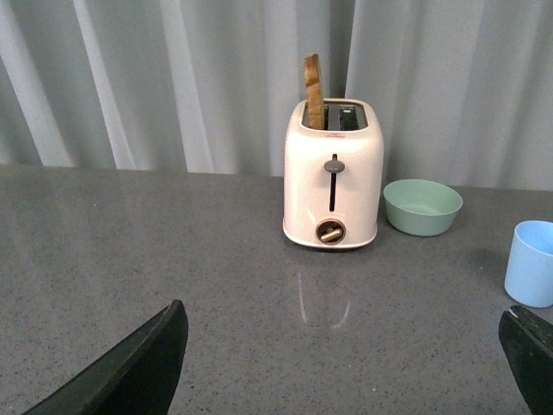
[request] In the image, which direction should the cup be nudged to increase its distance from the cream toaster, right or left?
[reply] right
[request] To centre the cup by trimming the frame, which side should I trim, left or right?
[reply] left
